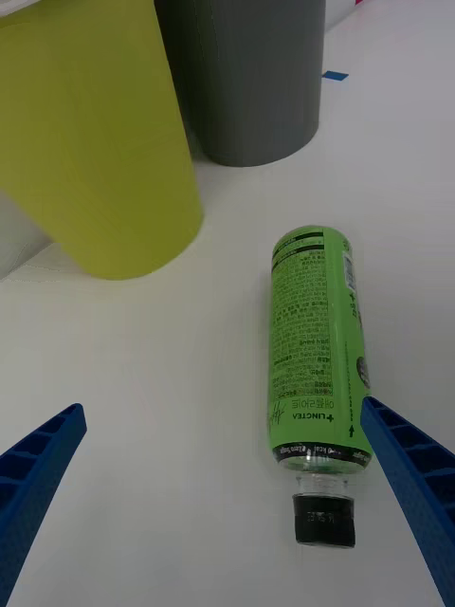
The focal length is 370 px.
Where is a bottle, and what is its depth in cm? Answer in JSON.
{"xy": [318, 352], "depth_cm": 22.0}
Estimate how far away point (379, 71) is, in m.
0.513
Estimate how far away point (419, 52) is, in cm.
51.8
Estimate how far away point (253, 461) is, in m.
0.246
